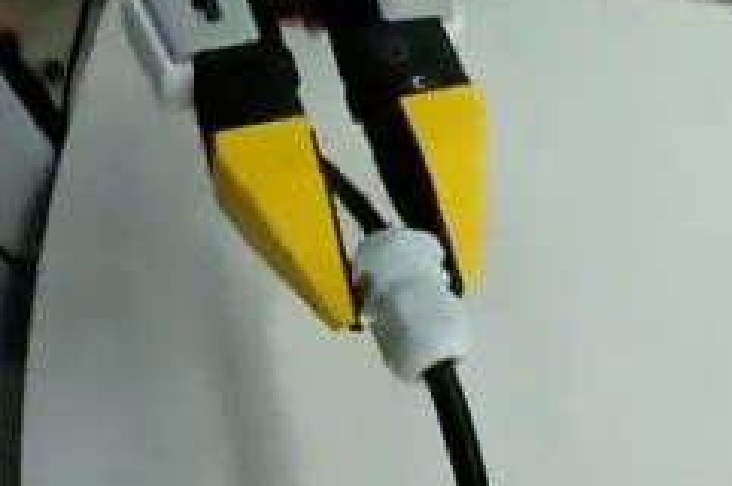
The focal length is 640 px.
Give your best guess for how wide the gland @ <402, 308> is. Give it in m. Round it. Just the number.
0.02
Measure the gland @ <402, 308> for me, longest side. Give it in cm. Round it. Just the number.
3
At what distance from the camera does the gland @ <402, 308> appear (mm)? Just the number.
130
